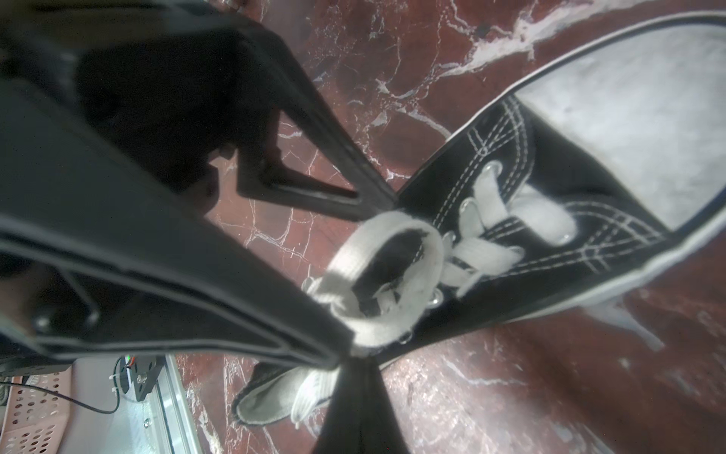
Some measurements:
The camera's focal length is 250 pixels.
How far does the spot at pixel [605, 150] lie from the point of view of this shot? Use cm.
8.2 centimeters
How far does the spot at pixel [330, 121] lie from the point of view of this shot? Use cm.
9.4 centimeters
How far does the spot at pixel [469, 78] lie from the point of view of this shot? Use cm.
15.7 centimeters
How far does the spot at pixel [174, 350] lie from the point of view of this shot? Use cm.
6.9 centimeters
